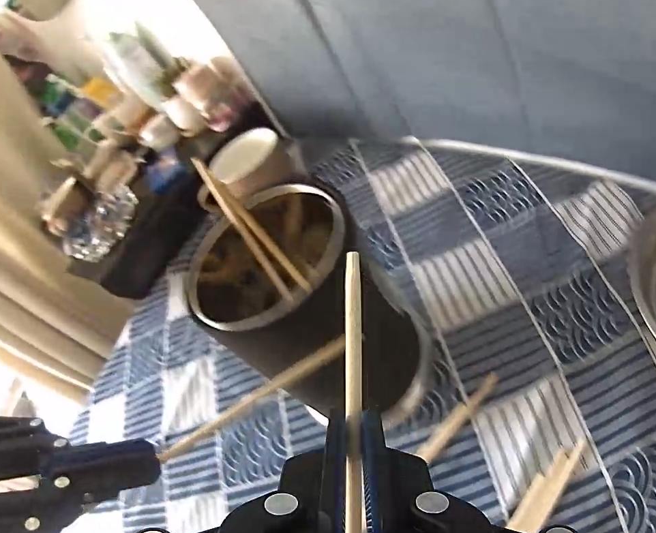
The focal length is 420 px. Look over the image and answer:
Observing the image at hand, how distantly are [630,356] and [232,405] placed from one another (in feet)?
1.136

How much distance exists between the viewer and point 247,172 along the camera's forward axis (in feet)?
1.596

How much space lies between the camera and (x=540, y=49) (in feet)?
0.922

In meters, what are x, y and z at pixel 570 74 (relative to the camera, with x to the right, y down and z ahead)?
(0.197, -0.167, 0.282)

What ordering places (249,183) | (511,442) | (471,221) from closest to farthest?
1. (511,442)
2. (471,221)
3. (249,183)

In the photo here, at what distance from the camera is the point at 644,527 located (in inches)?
6.71

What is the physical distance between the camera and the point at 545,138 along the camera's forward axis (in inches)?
14.12

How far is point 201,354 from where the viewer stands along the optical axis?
17.12 inches

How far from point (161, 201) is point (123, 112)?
12.35 inches

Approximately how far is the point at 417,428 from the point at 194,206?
0.432 m

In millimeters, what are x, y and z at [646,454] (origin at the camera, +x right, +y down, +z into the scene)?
(213, 119, 198)

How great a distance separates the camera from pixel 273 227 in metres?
0.271

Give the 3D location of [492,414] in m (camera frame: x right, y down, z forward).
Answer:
(0.118, 0.104, 0.270)

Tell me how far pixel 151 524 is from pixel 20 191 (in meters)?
0.910

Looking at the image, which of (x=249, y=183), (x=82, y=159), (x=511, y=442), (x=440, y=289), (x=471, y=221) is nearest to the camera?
(x=511, y=442)

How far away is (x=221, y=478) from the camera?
13.10 inches

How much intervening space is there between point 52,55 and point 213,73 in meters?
0.664

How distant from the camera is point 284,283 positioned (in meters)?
0.269

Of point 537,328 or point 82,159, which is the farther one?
point 82,159

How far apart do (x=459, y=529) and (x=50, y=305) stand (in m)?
1.121

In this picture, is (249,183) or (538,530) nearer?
(538,530)

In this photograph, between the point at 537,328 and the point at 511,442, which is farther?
the point at 537,328

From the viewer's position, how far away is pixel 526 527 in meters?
0.209
